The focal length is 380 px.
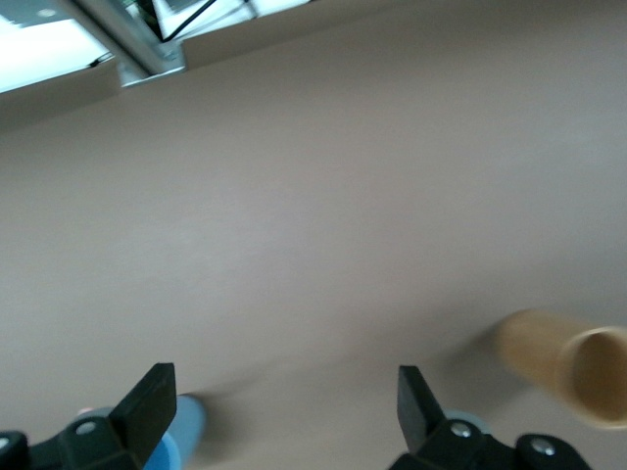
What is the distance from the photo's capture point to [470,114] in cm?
45.1

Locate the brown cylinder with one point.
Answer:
[573, 377]

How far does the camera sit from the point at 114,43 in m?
0.39

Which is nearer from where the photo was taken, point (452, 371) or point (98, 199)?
point (452, 371)

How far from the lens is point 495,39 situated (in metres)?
0.45

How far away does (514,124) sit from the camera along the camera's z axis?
0.45 meters

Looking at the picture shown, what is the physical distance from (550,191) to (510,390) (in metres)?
0.23

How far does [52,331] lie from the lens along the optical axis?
1.536 feet

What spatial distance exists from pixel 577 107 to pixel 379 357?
37.7 cm

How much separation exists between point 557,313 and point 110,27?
1.870 ft

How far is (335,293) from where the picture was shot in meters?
0.45

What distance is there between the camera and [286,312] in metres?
0.45

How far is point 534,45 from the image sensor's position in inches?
17.74

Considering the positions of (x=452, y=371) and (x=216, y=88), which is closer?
(x=452, y=371)

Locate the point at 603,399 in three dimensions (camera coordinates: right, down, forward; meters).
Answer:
(0.261, 0.147, 0.340)

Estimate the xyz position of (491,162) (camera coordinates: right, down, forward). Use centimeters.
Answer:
(20.8, -8.8, 44.7)

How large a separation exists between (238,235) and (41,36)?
1.132 ft

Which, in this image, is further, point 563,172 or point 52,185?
point 52,185
